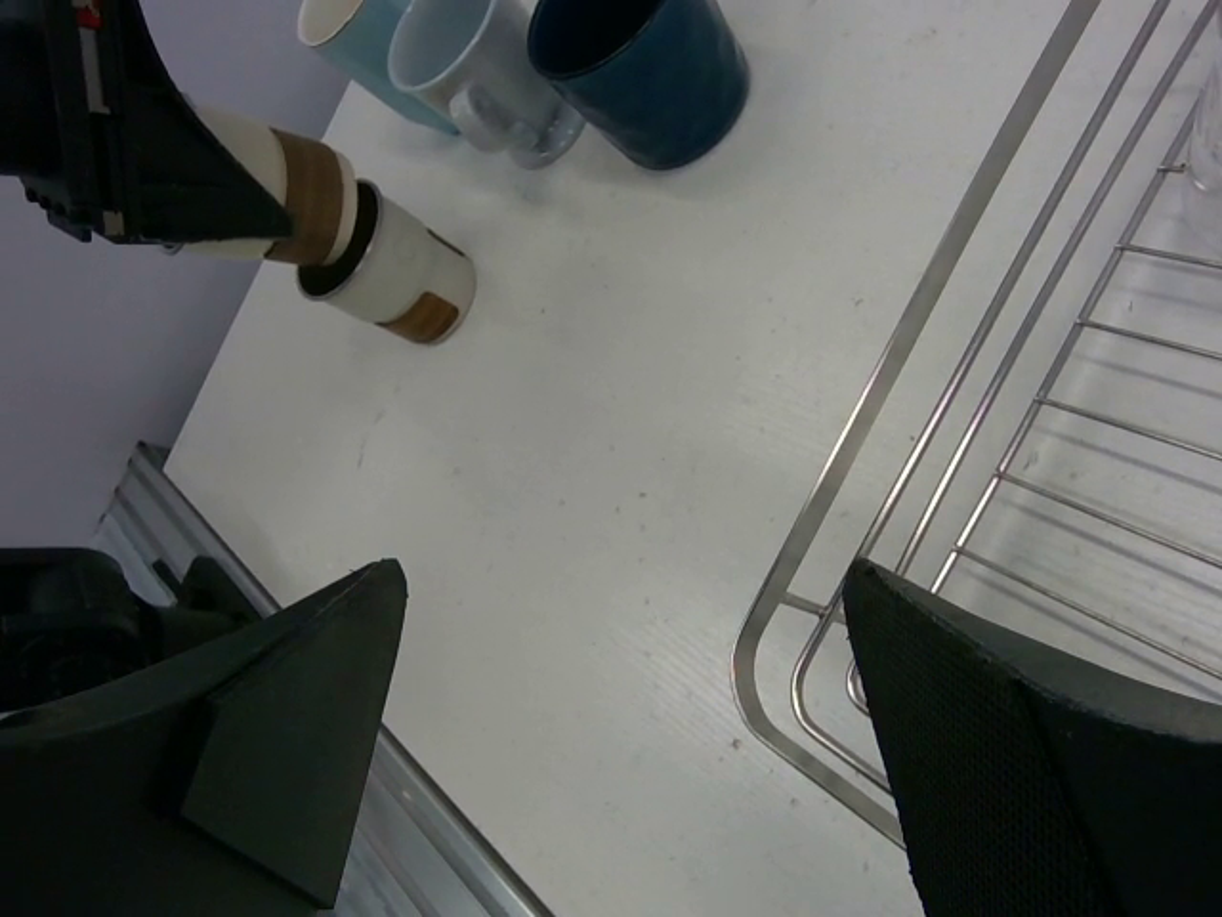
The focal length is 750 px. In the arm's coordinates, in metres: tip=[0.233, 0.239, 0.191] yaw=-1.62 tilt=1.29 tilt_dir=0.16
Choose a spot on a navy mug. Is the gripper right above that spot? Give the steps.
Navy mug: pixel (655, 75)
Spot straight below the gripper: (885, 647)
Offset right in the picture ≈ -0.056 m
Offset up in the picture ≈ 0.260 m
Picture right, in the arm's axes = (cos(yaw), sin(yaw)) = (cos(-1.62), sin(-1.62)) = (-0.049, -0.999)
Picture up, in the arm's axes = (-sin(yaw), cos(yaw)) = (0.999, -0.049)
Move = offset right × picture right + offset up × picture up = -0.056 × (-0.049, -0.999) + 0.260 × (0.999, -0.049) = (0.262, 0.043) m
Goal = tip + move = (0.233, 0.239) + (0.262, 0.043) = (0.495, 0.282) m
Distance to move = √(0.262² + 0.043²) = 0.266 m
Lined up (within 0.02 m)? 0.266 ≥ 0.02, so no
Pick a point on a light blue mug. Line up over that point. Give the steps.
Light blue mug: pixel (350, 33)
Spot straight below the gripper: (885, 647)
Offset right in the picture ≈ -0.240 m
Offset up in the picture ≈ 0.364 m
Picture right, in the arm's axes = (cos(yaw), sin(yaw)) = (cos(-1.62), sin(-1.62)) = (-0.049, -0.999)
Picture up, in the arm's axes = (-sin(yaw), cos(yaw)) = (0.999, -0.049)
Move = offset right × picture right + offset up × picture up = -0.240 × (-0.049, -0.999) + 0.364 × (0.999, -0.049) = (0.375, 0.222) m
Goal = tip + move = (0.233, 0.239) + (0.375, 0.222) = (0.608, 0.461) m
Distance to move = √(0.375² + 0.222²) = 0.436 m
Lined up before the move (within 0.02 m)? 0.436 ≥ 0.02, so no
